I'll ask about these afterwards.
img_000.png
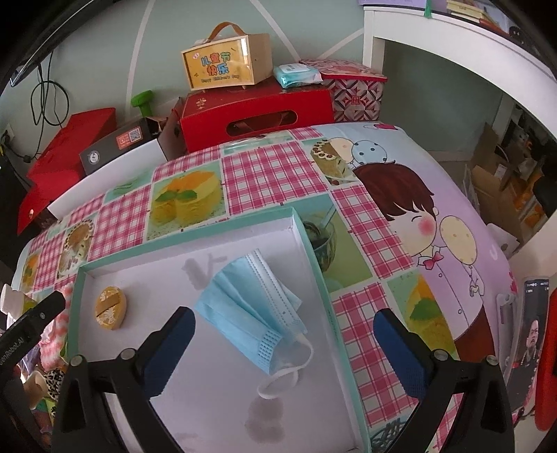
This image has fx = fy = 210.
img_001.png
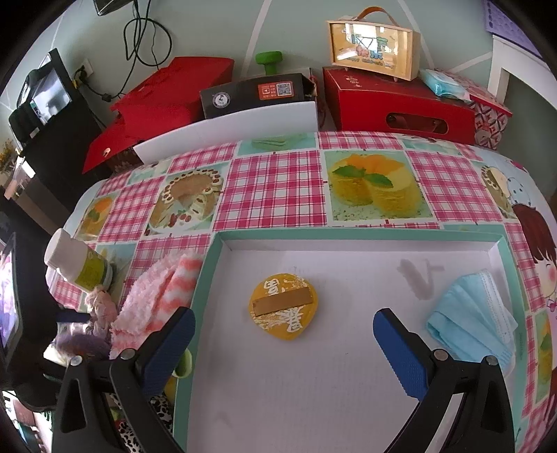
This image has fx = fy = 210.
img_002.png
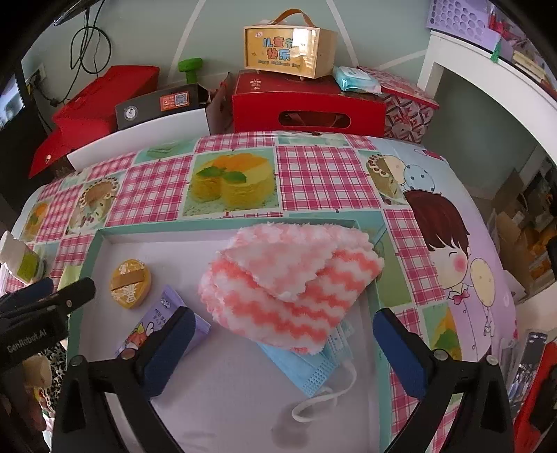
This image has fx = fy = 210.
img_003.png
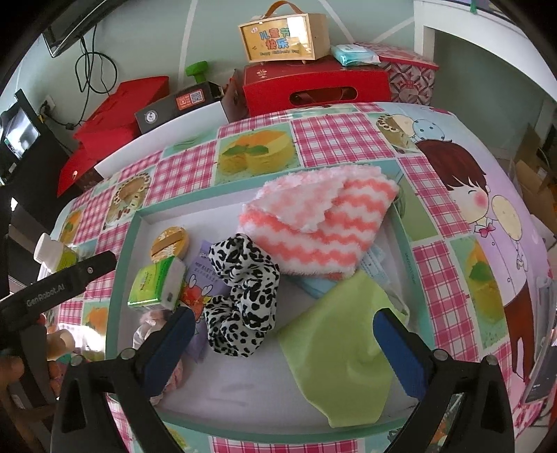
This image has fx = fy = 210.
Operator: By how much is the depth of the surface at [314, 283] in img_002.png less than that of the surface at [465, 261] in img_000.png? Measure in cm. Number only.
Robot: 3.3
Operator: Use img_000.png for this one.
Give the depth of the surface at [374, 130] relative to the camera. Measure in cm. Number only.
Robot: 32.5
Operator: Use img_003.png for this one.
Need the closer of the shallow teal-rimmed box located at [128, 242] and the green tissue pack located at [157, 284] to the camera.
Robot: green tissue pack
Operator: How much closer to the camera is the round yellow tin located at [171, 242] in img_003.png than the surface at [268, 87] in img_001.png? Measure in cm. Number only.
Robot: 8.5
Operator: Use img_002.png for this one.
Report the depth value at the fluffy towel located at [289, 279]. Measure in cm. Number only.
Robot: 13.0
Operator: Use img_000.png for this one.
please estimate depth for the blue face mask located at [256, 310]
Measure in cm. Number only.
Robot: 15.1
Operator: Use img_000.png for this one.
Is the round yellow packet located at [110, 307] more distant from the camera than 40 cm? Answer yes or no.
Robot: no
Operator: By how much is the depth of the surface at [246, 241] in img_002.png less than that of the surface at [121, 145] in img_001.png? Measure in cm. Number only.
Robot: 22.0
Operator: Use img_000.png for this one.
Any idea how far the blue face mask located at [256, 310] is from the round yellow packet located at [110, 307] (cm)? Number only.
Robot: 16.6
